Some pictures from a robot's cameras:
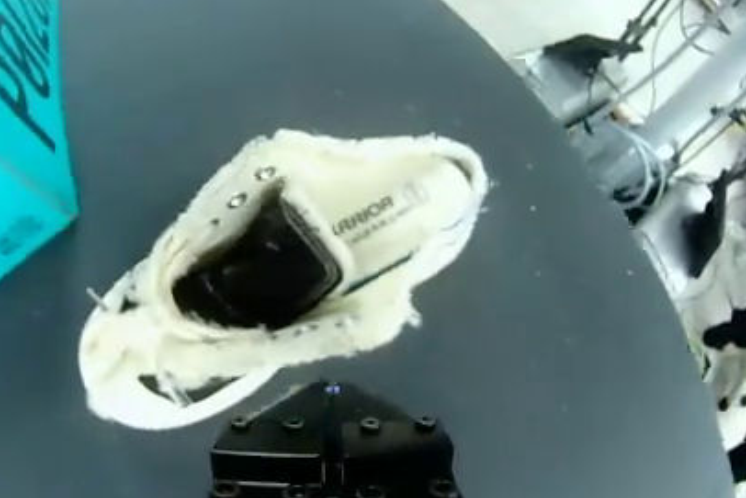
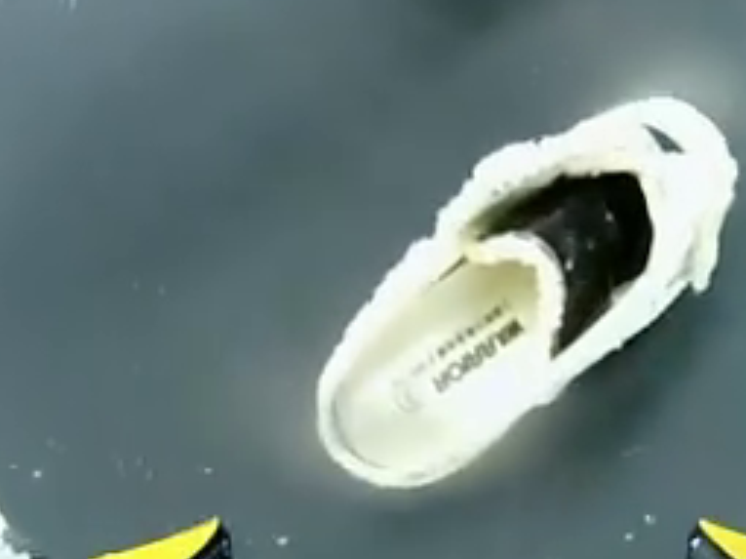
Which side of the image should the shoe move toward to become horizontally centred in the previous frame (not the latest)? right
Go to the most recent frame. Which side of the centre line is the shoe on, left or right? right
